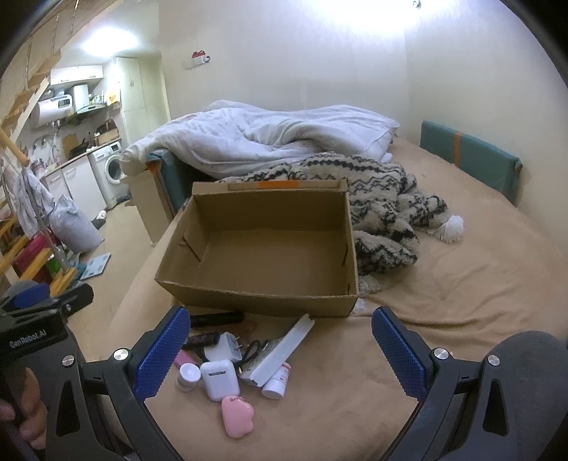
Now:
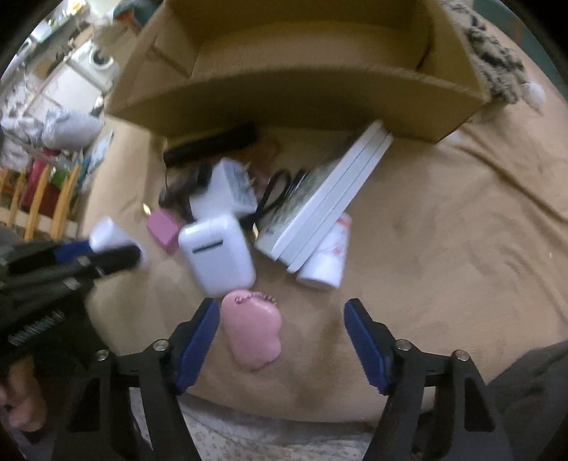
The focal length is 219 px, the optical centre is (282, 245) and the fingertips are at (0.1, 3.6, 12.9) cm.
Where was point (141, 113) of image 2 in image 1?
[172, 288]
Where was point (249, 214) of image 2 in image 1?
[238, 361]
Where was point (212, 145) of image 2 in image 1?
[218, 320]
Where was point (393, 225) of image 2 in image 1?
[316, 366]
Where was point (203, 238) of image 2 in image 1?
[215, 369]
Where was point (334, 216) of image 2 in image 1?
[280, 363]
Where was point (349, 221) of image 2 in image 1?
[288, 365]
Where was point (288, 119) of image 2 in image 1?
[261, 311]
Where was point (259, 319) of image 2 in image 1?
[242, 410]
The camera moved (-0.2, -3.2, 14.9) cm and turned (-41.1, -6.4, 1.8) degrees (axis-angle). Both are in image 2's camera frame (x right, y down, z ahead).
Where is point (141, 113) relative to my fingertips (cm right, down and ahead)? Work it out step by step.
Match in image 1: (172, 288)
Lens distortion: too large to triangulate
Depth: about 13.2 cm
Right of the camera: about -12.0 cm
Down from the camera: about -11.3 cm
From the fingertips = (right, down, depth) - fingertips = (-12.0, -11.3, 13.2) - (0.1, 3.6, 12.9) = (-12.1, -14.9, 0.3) cm
Between the fingers? no
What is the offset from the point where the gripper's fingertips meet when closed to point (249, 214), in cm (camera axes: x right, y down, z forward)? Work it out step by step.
Match in image 1: (238, 361)
Lens distortion: too large to triangulate
Depth: about 15.3 cm
Right of the camera = (x - centre x) * depth / focal length = (249 - 282) * 15.3 / 219 = -2.3 cm
Down from the camera = (y - centre y) * depth / focal length = (214 - 245) * 15.3 / 219 = -2.2 cm
From the fingertips = (right, down, depth) - fingertips = (-2.3, -2.2, 15.3) - (0.1, 3.6, 12.9) = (-2.4, -5.8, 2.4) cm
Between the fingers? no
